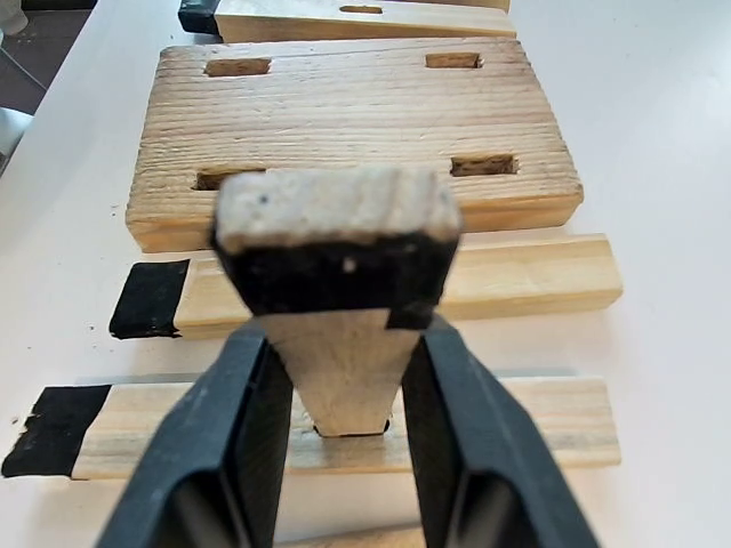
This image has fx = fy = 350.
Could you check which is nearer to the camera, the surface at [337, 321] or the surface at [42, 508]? the surface at [337, 321]
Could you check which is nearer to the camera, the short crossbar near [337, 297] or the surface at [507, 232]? the short crossbar near [337, 297]
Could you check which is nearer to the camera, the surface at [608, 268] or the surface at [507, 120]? the surface at [608, 268]
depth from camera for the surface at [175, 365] 157mm
